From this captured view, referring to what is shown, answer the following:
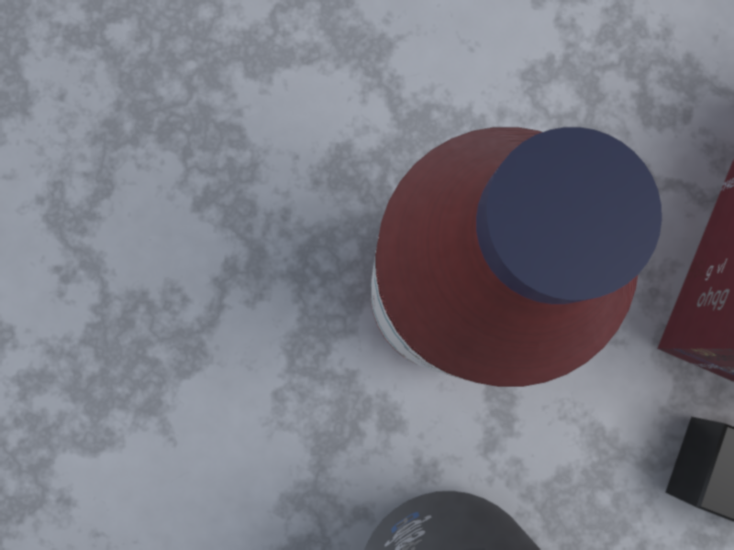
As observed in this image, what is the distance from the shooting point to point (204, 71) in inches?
13.85

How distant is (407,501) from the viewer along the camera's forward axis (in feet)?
1.077

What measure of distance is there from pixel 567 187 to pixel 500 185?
0.038 feet

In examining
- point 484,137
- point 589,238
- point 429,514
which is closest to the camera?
point 589,238

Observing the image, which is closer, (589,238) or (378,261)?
(589,238)

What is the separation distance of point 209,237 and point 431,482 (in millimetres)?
139

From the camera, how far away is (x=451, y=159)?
188mm

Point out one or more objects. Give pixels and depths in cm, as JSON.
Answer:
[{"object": "bottle", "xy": [531, 236], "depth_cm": 13.8}]

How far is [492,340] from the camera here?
0.178 metres

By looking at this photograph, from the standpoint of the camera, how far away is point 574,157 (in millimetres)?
139

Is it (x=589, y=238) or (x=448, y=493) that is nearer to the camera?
(x=589, y=238)

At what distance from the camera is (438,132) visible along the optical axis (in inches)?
13.78

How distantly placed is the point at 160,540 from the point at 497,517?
0.461 feet

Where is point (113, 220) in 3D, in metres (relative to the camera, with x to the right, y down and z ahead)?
(-0.108, -0.023, 0.346)

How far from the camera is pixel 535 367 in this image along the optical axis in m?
0.188

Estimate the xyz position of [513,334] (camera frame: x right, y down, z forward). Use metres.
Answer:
(0.031, 0.013, 0.173)

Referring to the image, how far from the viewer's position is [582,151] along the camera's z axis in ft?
0.457
